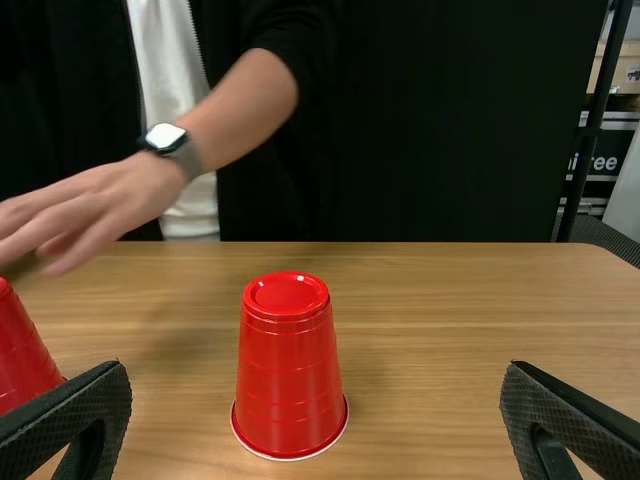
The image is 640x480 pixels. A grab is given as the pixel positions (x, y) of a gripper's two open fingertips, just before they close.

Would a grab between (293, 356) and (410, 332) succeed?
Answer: No

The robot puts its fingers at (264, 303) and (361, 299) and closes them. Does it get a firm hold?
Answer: No

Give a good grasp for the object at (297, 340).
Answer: [[225, 339], [349, 333]]

